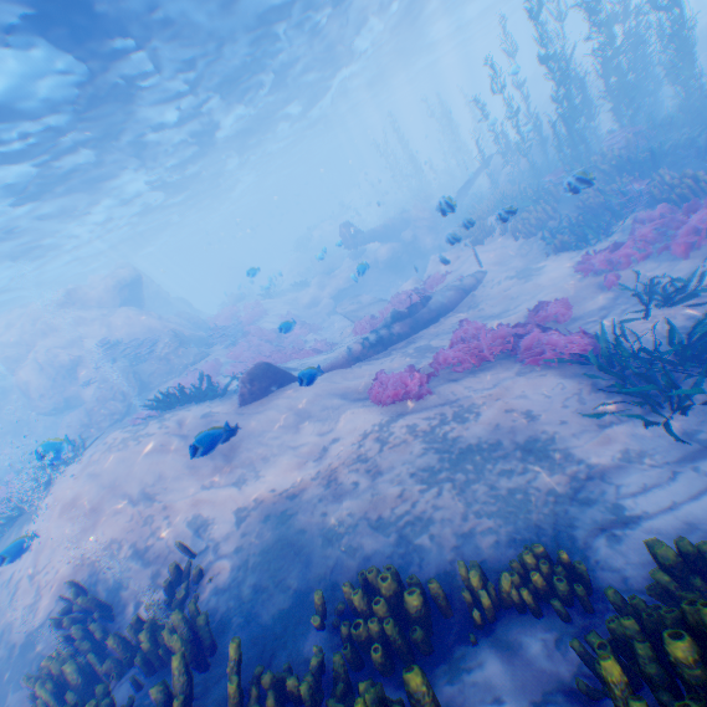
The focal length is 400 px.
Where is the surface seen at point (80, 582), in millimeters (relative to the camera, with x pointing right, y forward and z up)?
(-5140, 7429, -4289)

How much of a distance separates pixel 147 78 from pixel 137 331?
42.3 ft

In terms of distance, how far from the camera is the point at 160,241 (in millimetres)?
57998

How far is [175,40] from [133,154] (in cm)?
946

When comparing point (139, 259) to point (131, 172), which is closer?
point (131, 172)

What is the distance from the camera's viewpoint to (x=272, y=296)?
3052 cm

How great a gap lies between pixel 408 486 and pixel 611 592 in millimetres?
3422

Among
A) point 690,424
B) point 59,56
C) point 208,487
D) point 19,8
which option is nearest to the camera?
point 690,424

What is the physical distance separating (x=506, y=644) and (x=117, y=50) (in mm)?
18157

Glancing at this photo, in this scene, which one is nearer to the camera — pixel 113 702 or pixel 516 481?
pixel 113 702

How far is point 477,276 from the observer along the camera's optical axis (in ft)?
49.6

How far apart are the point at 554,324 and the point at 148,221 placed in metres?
41.8

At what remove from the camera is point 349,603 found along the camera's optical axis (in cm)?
503

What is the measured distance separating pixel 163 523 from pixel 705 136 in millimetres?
18730

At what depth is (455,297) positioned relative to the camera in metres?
14.2

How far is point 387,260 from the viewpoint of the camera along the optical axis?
27300 millimetres

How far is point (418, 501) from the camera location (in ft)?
21.4

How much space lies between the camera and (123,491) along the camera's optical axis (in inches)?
338

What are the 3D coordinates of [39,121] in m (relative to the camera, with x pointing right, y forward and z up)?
(-11.19, 13.85, 8.28)

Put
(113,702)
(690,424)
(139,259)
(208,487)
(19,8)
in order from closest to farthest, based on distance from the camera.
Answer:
1. (113,702)
2. (690,424)
3. (208,487)
4. (19,8)
5. (139,259)

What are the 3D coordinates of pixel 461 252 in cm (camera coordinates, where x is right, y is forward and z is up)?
(497, 1835, 465)

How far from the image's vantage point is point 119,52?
12973mm

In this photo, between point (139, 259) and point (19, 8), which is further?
point (139, 259)
